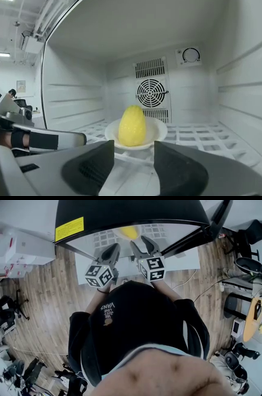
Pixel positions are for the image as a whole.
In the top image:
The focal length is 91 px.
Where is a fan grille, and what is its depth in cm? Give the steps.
Pixel: (151, 91)
Opposite edges: (141, 83), (161, 103)
Span in the image = √((161 - 141)² + (103 - 83)²) = 28 px
Actual span ≈ 8.2 cm
Depth = focal length × actual span / span in the image = 91 × 8.2 / 28 = 26.6 cm
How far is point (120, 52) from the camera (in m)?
0.268
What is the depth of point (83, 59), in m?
0.254
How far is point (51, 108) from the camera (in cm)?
16.9
